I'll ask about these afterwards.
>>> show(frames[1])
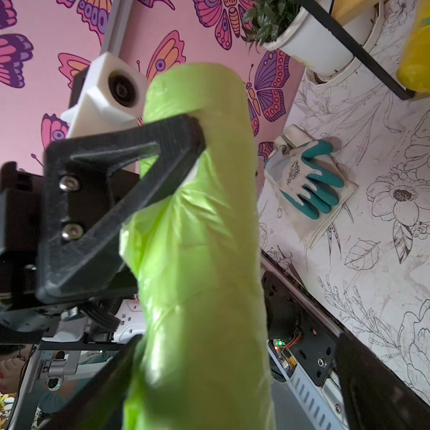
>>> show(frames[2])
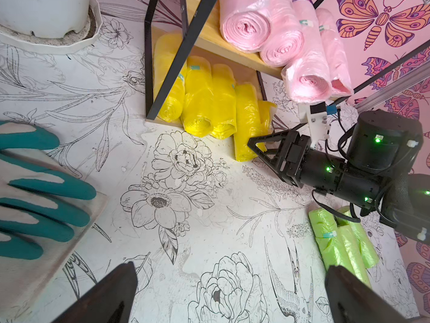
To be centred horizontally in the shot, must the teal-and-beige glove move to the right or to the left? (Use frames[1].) left
